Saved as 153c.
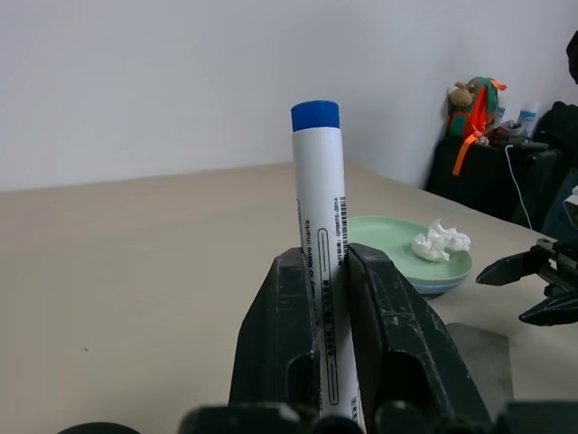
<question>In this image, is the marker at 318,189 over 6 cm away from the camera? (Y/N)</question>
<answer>Y.</answer>
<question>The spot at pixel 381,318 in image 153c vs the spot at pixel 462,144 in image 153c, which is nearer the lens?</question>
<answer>The spot at pixel 381,318 in image 153c is closer.</answer>
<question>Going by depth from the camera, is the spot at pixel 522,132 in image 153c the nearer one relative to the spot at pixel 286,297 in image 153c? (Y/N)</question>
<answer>N.</answer>
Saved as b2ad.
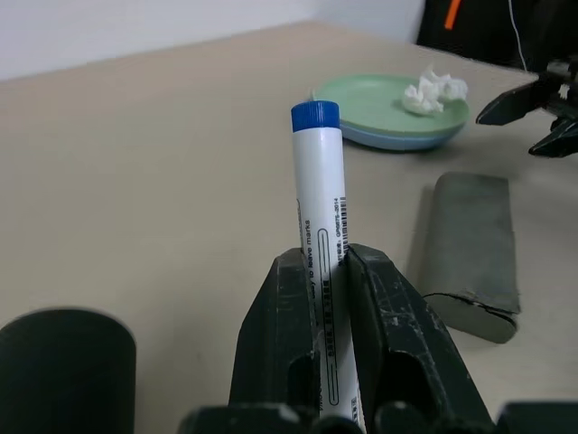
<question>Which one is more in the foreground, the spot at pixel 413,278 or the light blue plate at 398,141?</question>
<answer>the spot at pixel 413,278</answer>
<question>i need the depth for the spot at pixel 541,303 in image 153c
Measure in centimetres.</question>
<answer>Maybe 30.8 cm.</answer>
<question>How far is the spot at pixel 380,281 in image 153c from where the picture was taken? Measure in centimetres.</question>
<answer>It's roughly 7.3 cm from the lens.</answer>
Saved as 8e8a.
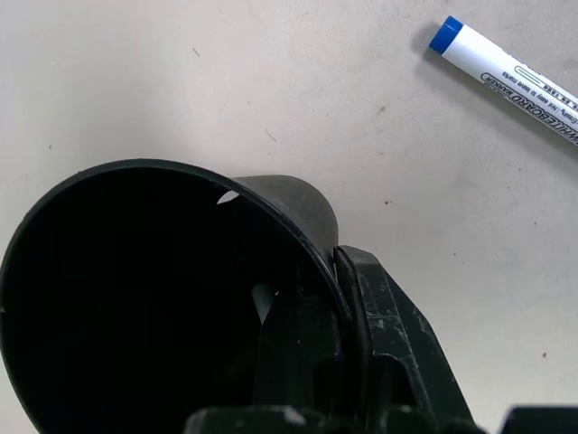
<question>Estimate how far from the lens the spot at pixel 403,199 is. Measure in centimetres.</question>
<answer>The camera is 16.2 cm from the spot at pixel 403,199.</answer>
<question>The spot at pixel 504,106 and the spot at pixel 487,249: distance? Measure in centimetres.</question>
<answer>Somewhere around 6.2 cm.</answer>
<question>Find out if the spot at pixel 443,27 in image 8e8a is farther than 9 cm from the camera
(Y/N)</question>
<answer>Y.</answer>
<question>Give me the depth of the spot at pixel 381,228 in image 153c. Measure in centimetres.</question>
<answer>It's 55.7 cm away.</answer>
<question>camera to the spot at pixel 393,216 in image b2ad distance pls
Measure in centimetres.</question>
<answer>The camera is 29.2 cm from the spot at pixel 393,216 in image b2ad.</answer>
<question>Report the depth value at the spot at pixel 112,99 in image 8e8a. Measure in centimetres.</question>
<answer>Depth: 18.1 cm.</answer>
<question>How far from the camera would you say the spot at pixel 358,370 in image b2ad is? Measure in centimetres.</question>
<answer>7.9 cm, roughly.</answer>
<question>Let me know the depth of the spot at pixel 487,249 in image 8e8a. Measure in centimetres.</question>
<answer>15.9 cm from the camera.</answer>
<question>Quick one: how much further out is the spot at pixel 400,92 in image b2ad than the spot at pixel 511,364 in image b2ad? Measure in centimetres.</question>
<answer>Depth difference is 28.3 cm.</answer>
